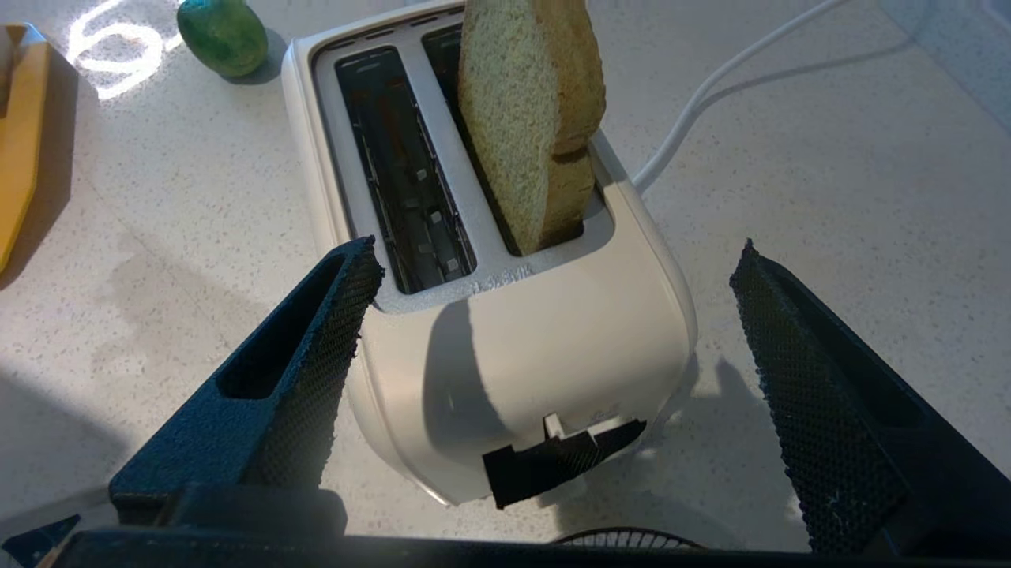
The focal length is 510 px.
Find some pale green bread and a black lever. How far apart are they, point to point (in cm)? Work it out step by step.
Pale green bread: at (529, 118), depth: about 16.5 cm
Black lever: at (565, 461), depth: about 16.6 cm
Difference across the image: about 11.3 cm
Depth difference = 16.6 - 16.5 = 0.1 cm
Straight-line distance = sqrt(difference across the image^2 + depth difference^2) = sqrt(11.3^2 + 0.1^2) = 11.3 cm
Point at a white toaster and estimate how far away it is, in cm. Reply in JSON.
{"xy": [553, 340], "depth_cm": 16.6}
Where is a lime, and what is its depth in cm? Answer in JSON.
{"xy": [223, 35], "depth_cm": 40.9}
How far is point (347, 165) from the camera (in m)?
0.210
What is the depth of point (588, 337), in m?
0.168
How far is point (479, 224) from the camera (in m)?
0.193
